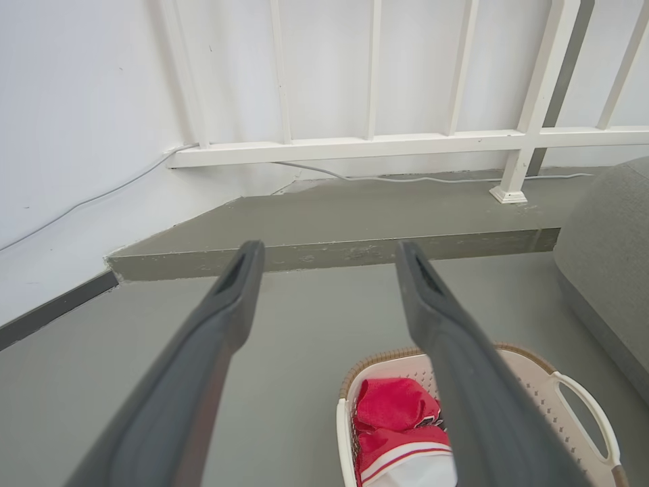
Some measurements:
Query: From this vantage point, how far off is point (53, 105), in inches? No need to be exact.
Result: ~21 inches
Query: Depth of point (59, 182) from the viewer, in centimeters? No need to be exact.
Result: ~59 centimeters
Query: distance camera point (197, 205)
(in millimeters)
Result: ~852 millimeters
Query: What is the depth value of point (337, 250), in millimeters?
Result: ~768 millimeters
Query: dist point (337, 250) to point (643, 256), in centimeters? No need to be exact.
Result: ~52 centimeters
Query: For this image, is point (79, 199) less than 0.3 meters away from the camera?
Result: no
